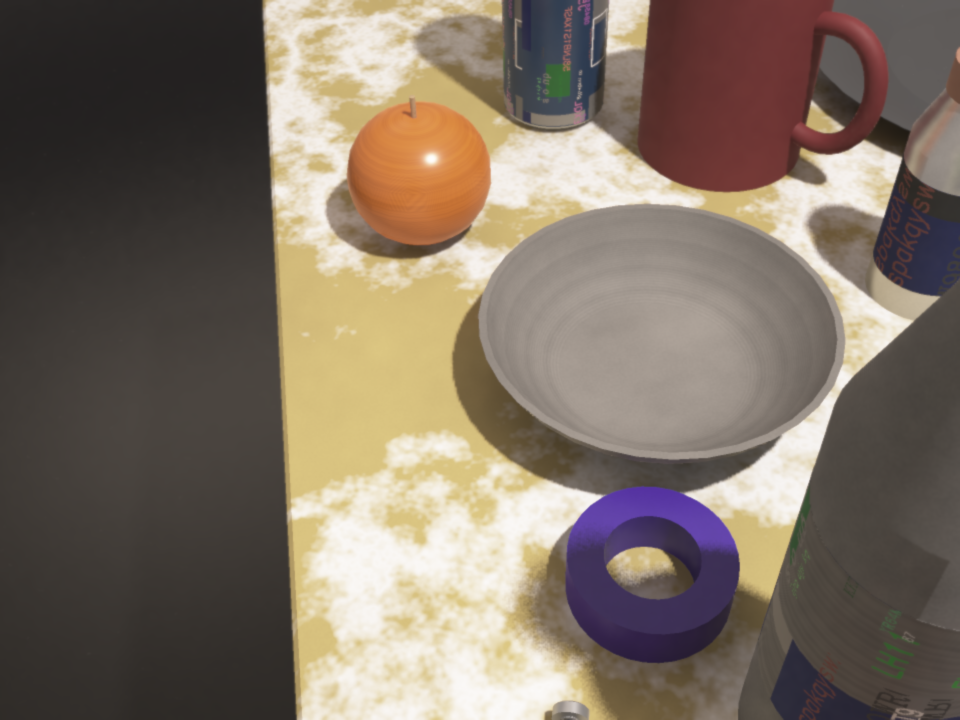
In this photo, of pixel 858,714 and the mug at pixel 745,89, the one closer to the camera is pixel 858,714.
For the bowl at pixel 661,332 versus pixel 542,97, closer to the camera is the bowl at pixel 661,332.
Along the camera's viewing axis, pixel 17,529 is 129.5 cm out.
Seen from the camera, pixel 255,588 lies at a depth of 122.5 cm.
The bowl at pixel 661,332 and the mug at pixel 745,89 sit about 12.0 cm from each other.
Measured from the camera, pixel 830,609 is 23.8 cm away.
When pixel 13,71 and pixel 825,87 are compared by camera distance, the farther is pixel 13,71.
